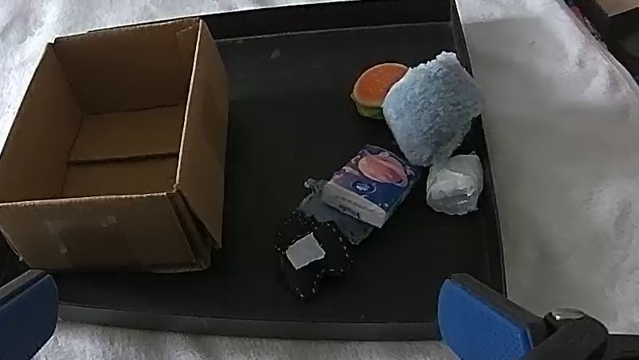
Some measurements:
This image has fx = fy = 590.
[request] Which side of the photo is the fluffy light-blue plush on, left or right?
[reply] Right.
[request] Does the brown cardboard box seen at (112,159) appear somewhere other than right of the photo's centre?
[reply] Yes.
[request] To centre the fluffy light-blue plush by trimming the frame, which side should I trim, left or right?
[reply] Left.
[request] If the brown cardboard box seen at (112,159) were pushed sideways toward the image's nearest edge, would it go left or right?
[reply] Left.
